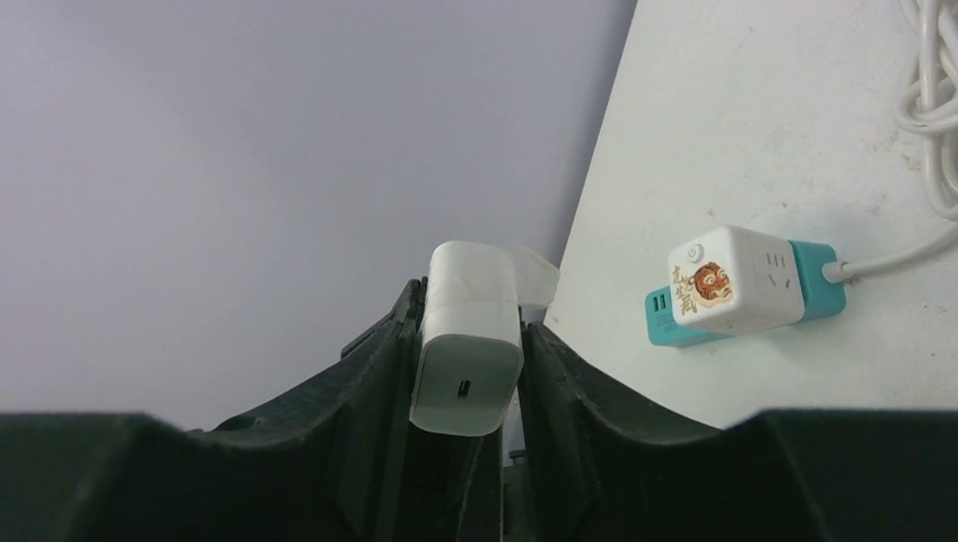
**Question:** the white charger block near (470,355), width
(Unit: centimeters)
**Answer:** 3 cm

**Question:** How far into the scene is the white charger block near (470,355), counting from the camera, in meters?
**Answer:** 0.13 m

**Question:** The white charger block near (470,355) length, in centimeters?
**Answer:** 6 cm

